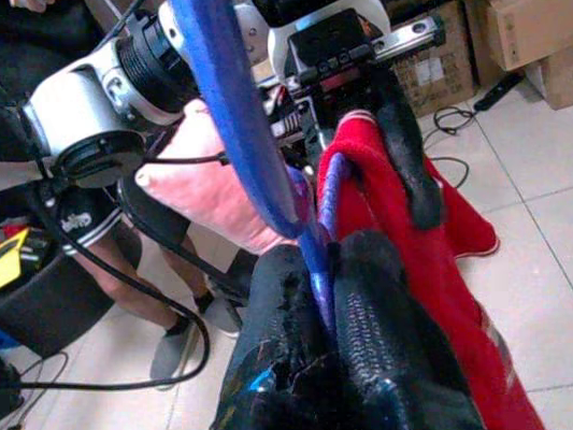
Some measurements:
Prompt: Quick check: how far is point <390, 137> from point <276, 331> (cm)? Digits only.
Response: 13.6

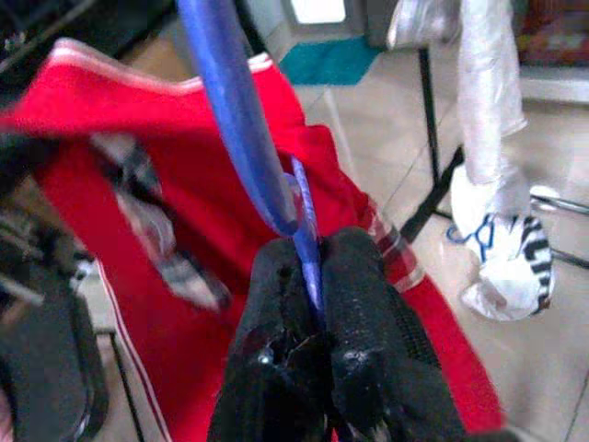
Prompt: Quick check: how far is point <467, 126> from point <543, 424> (cm)? Digits only.
Response: 61.0

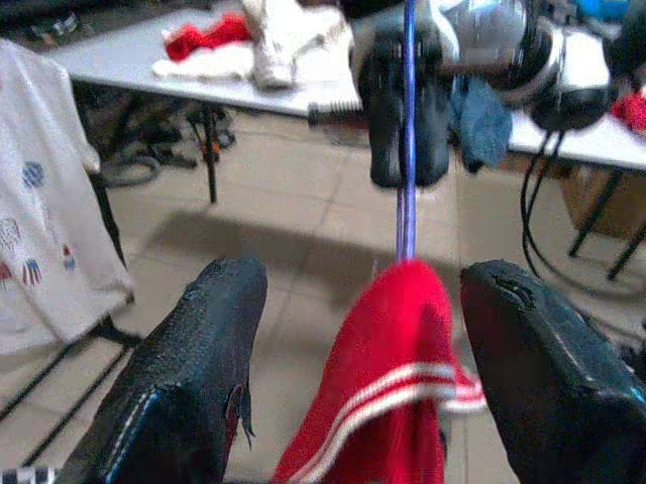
Prompt: Quick check: how far is point <348, 127> from point <103, 340> (cm)? Digits only.
Response: 108.4

